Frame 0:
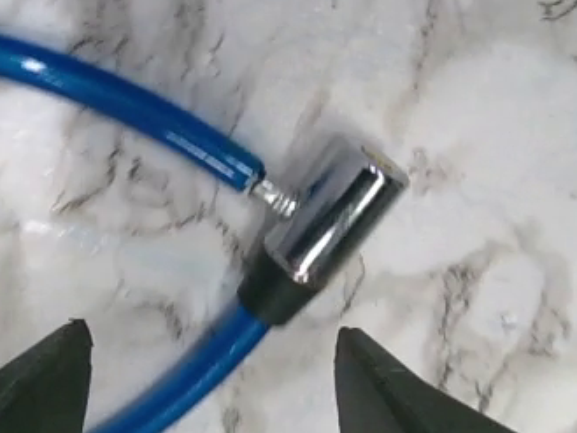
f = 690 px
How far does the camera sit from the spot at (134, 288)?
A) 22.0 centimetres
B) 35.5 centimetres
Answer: A
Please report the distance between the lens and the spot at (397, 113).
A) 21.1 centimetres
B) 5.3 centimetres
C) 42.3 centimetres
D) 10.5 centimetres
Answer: A
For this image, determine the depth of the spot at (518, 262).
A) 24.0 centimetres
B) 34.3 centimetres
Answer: A
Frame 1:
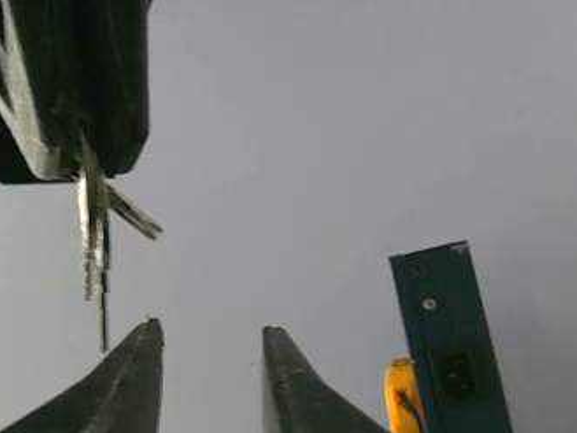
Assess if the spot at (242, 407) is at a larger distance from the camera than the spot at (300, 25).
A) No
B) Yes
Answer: A
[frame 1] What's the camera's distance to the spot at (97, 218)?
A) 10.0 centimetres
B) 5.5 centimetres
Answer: A
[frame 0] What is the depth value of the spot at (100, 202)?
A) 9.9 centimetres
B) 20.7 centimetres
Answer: B
